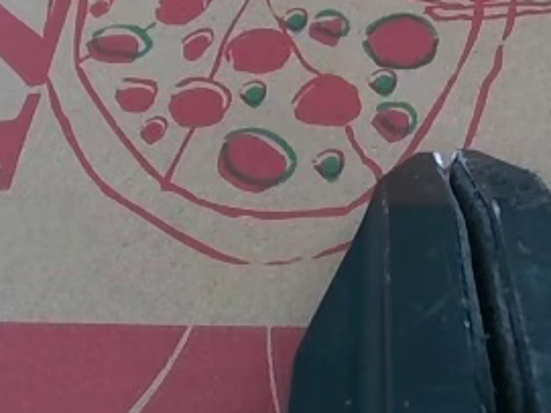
What is the depth value of pixel (220, 190)?
1. 11.6 cm 2. 23.4 cm 3. 47.1 cm 4. 95.0 cm
1
hey which is further back, pixel (458, 102) or pixel (80, 13)
1. pixel (80, 13) 2. pixel (458, 102)
1
Measure how far pixel (220, 273) and pixel (3, 340) are from each other.
1. 3.0 cm 2. 0.7 cm 3. 0.3 cm 4. 1.4 cm
1
